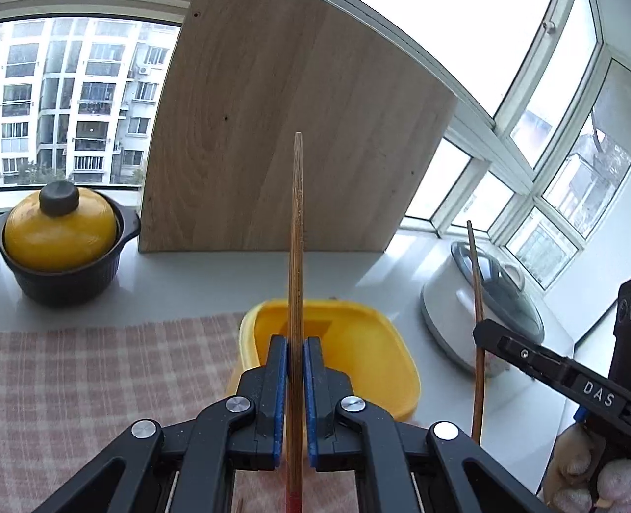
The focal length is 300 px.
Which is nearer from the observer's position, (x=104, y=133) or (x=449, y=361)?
(x=104, y=133)

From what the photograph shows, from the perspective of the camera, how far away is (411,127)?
20.86 inches

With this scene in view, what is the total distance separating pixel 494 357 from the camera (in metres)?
0.452

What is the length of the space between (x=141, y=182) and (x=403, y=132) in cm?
46.0

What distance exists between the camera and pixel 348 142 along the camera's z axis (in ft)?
1.555

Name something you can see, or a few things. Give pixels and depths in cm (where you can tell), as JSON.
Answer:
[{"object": "wooden board", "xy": [282, 145], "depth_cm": 41.5}, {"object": "checked cloth", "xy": [46, 400]}, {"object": "wooden chopstick", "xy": [295, 253]}, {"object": "open yellow container", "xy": [370, 351], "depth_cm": 27.9}, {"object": "yellow-lidded black pot", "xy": [61, 243], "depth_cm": 22.3}]

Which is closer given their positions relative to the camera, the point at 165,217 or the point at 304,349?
the point at 304,349

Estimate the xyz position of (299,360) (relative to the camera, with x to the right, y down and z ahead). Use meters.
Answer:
(-0.006, 0.040, 0.111)

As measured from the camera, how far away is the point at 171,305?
0.345 metres

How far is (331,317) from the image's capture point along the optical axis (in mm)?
272

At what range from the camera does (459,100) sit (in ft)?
1.906

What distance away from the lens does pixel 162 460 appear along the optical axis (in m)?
0.057

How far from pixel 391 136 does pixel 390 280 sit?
29.7cm

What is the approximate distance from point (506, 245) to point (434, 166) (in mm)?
1017

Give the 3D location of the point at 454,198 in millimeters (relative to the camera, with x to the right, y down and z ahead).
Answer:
(491, -204, 972)

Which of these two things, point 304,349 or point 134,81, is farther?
point 134,81

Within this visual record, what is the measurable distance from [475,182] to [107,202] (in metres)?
1.041

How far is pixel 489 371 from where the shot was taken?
0.474 m
